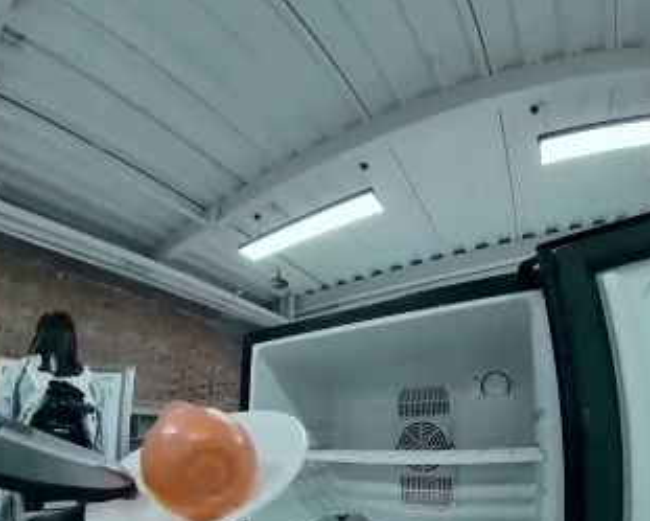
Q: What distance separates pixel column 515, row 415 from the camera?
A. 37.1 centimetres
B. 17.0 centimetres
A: A
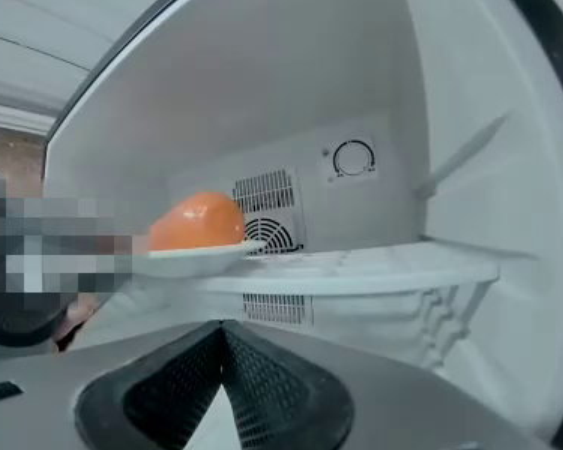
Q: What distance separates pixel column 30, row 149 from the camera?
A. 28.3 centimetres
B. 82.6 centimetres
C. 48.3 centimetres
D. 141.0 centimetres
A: D
